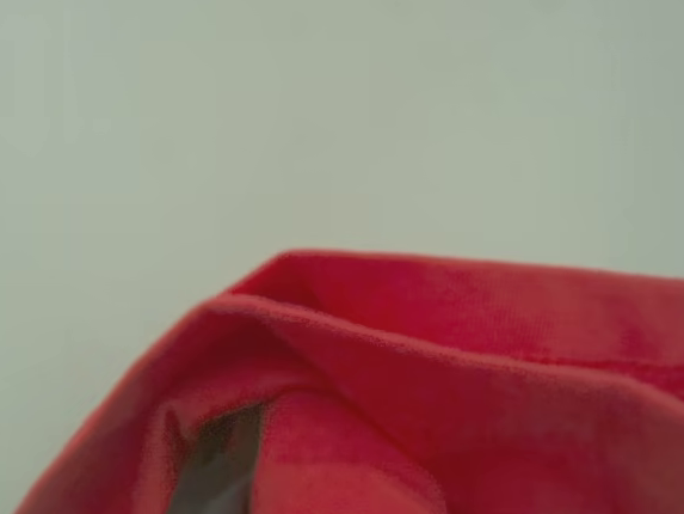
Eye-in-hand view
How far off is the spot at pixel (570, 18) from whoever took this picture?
About 53.7 centimeters
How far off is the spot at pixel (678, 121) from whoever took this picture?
About 57.0 centimeters
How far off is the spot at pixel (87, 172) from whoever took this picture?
About 50.0 centimeters
